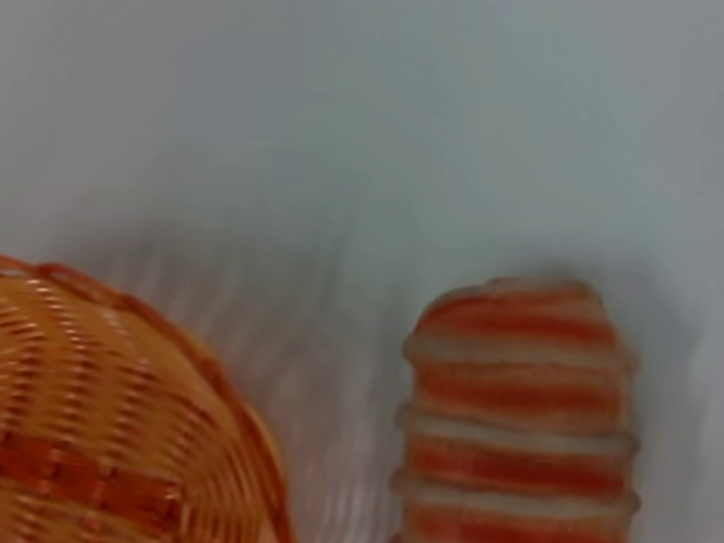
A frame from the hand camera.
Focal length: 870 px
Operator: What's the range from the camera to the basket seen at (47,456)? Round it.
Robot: 12 in.
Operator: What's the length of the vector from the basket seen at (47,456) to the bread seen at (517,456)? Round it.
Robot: 6 in.
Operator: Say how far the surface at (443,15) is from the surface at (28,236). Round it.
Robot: 7 in.
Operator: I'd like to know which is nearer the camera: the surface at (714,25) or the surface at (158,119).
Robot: The surface at (714,25).
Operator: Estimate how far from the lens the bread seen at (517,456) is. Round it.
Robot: 9 in.
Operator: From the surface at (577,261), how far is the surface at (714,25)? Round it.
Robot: 3 in.
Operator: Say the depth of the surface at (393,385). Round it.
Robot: 11 in.
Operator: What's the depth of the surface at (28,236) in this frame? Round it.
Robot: 13 in.
